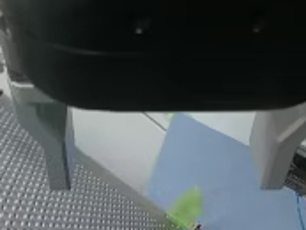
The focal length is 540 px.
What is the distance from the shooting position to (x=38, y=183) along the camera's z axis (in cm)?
82.6

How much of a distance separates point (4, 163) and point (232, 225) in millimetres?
736

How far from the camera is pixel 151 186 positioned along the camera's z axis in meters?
1.323

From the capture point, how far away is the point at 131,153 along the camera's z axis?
1425 millimetres

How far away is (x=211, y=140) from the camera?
5.048 feet

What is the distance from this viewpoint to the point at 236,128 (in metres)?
1.683

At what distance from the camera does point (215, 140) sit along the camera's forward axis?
1.544 metres

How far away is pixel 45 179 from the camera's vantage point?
85.2 centimetres

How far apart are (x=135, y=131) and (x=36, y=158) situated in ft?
2.020

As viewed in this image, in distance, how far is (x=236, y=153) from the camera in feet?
5.083

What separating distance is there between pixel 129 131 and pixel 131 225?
55.8 centimetres

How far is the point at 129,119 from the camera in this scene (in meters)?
1.505

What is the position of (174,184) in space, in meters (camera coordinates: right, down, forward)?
(0.055, 0.179, 1.371)

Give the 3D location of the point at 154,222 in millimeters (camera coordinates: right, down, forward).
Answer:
(4, 206, 1023)

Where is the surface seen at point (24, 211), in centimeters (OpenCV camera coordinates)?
(-18.0, 13.4, 73.2)
